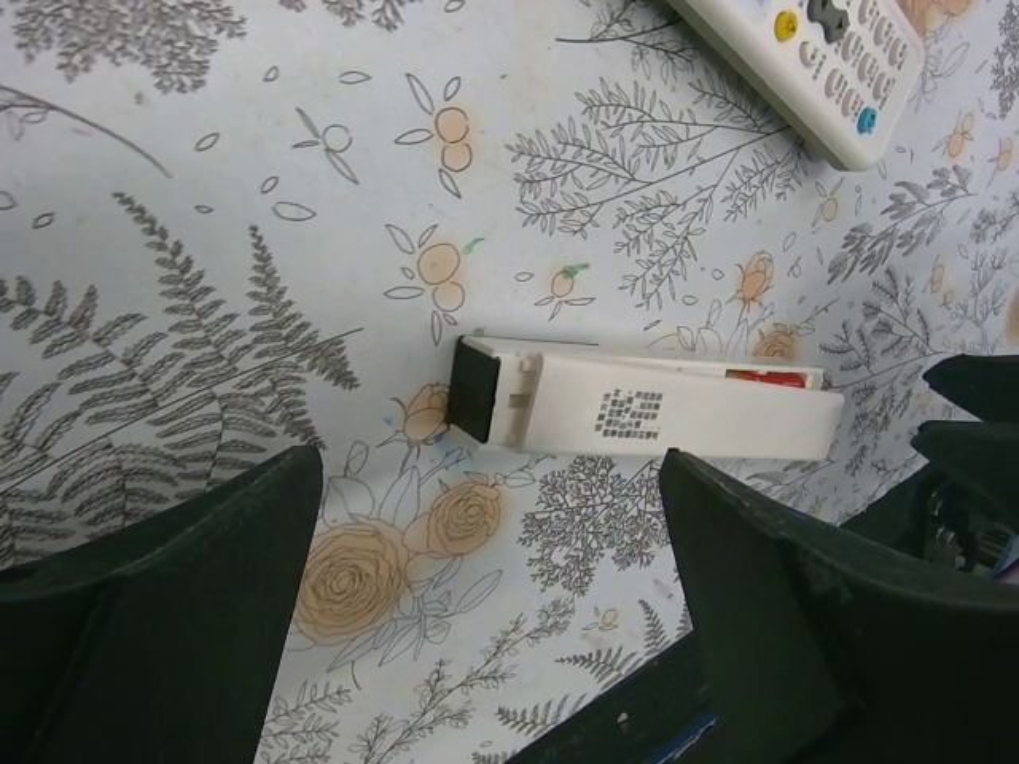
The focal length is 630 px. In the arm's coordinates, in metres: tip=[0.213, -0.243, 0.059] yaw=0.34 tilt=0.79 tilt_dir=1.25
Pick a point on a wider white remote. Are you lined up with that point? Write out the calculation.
Wider white remote: pixel (836, 64)
Going straight down, the gripper lands at: (417, 415)
Error right in the image ≈ 0.135 m
Error up in the image ≈ 0.104 m
Image right, in the arm's axes = (cos(yaw), sin(yaw)) = (cos(0.34), sin(0.34)) = (0.943, 0.333)
Image up, in the arm's axes = (-sin(yaw), cos(yaw)) = (-0.333, 0.943)
Move = error right * image right + error up * image up = 0.135 * (0.943, 0.333) + 0.104 * (-0.333, 0.943) = (0.093, 0.143) m
Goal = tip + move = (0.213, -0.243) + (0.093, 0.143) = (0.306, -0.100) m
Distance to move = sqrt(0.093^2 + 0.143^2) = 0.171 m
Lined up (within 0.02 m)? 0.171 >= 0.02, so no
